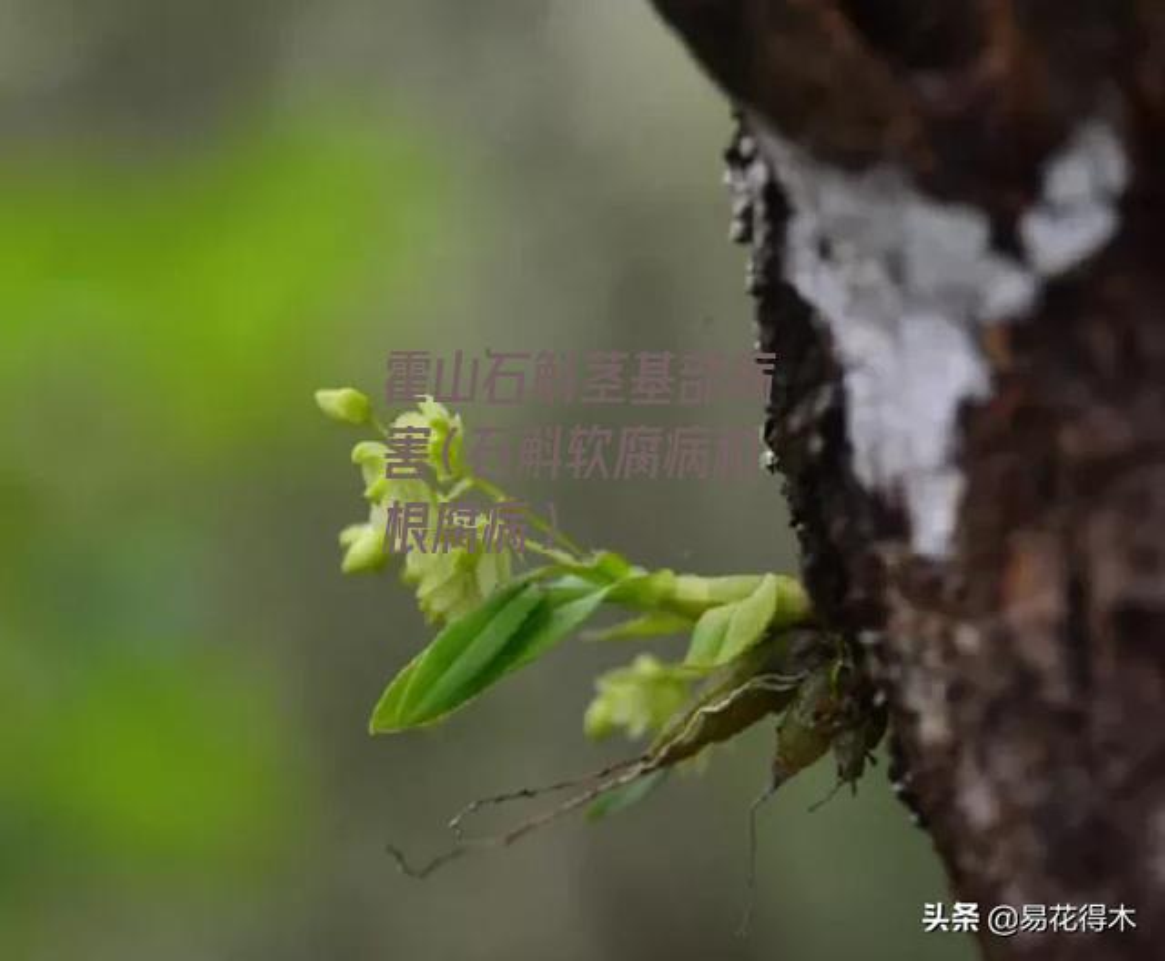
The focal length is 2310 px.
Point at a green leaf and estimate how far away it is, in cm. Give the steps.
Pixel: (479, 654)
Edge pixels: (372, 721), (605, 588)
Size in the image = √((605 − 372)² + (721 − 588)²) = 268 px
Real size ≈ 3.2 cm
Distance from the camera = focal length × real size ÷ size in the image = 2310 × 3.2 ÷ 268 = 27.6 cm
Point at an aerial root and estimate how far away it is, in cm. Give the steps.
Pixel: (528, 825)
Edge pixels: (401, 872), (656, 767)
Size in the image = √((656 − 401)² + (872 − 767)²) = 276 px
Real size ≈ 3.3 cm
Distance from the camera = focal length × real size ÷ size in the image = 2310 × 3.3 ÷ 276 = 27.6 cm
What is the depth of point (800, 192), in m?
0.218
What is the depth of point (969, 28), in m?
0.204
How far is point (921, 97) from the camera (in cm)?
20.6
